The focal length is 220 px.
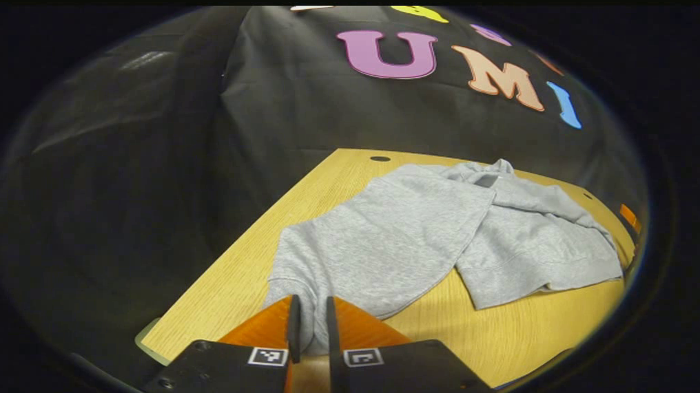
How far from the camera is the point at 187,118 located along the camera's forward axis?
0.444 m

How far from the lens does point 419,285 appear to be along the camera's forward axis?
169 millimetres

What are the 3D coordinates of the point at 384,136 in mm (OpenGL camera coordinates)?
(128, 244, -759)

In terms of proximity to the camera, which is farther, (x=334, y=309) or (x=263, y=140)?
(x=263, y=140)

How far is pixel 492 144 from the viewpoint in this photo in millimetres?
705

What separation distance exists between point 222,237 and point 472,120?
1046mm

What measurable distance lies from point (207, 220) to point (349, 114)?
2.032 ft

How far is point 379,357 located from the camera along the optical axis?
0.061 meters

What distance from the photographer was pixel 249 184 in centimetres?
78.2

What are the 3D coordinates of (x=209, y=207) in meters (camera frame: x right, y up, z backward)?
(-0.447, -0.028, -0.599)

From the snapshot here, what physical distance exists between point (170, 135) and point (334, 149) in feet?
1.773

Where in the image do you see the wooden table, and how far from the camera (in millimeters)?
(234, 279), 168 millimeters

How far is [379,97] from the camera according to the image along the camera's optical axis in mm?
685

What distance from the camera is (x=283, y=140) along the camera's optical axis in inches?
29.27

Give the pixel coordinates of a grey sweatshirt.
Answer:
(421, 234)

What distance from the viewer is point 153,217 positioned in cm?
38.2

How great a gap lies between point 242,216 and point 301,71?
0.642m

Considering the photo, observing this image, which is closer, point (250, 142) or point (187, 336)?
point (187, 336)
